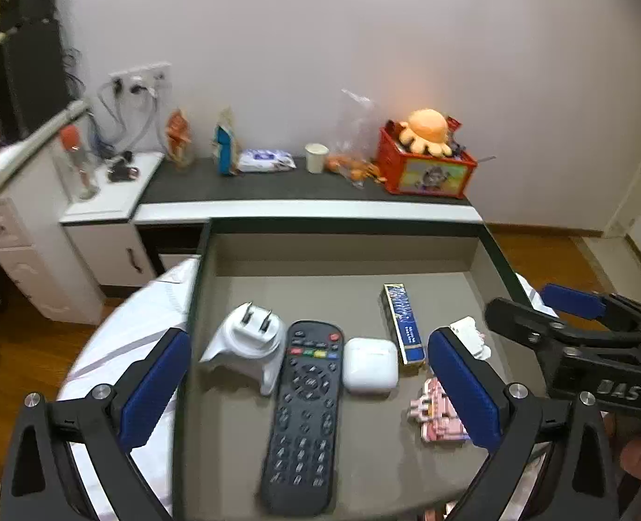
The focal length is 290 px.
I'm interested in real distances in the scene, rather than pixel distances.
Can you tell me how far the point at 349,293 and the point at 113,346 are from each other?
222 mm

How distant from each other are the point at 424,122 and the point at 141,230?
0.97 meters

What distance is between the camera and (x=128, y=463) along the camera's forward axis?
0.134ft

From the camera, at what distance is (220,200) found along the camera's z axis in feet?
2.69

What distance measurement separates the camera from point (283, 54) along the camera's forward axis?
2.446 ft

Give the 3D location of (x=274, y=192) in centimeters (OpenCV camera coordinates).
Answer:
(-14.4, -21.2, 87.4)

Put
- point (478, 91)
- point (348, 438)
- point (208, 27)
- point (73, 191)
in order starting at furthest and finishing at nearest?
1. point (478, 91)
2. point (73, 191)
3. point (208, 27)
4. point (348, 438)

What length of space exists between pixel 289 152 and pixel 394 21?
2.066 feet

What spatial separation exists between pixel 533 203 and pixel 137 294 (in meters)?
1.92

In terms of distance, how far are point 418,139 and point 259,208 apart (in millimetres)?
566

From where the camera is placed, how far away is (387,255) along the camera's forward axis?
0.28m

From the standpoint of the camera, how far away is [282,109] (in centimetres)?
89.5

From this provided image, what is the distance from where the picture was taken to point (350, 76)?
0.83 m

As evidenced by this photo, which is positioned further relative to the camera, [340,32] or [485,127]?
[485,127]

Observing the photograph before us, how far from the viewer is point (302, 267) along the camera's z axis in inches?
10.69

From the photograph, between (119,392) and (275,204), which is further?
(275,204)

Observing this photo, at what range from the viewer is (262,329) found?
17.5 centimetres

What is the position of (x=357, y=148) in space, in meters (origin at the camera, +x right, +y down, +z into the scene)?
(0.136, -0.397, 0.966)

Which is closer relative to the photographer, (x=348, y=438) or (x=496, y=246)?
(x=348, y=438)

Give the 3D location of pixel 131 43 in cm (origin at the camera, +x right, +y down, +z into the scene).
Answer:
(-62.8, -72.5, 59.7)

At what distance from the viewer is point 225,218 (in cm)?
23.4

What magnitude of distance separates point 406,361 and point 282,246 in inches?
5.73

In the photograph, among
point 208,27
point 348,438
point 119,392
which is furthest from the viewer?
point 208,27
